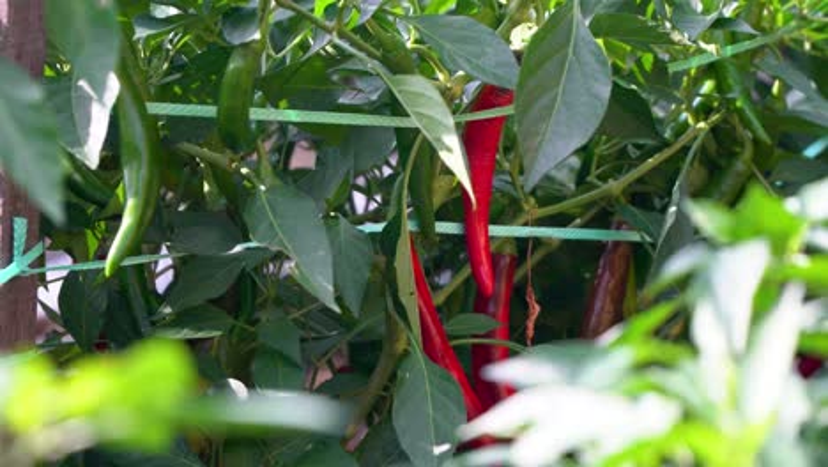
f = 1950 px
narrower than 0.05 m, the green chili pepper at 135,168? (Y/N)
Y.
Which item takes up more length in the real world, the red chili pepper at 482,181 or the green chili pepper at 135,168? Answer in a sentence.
The bigger one is the red chili pepper.
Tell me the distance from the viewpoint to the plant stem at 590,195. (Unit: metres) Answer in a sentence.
The depth is 1.37 m.
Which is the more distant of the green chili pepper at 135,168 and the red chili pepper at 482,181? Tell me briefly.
The red chili pepper, I'd say.
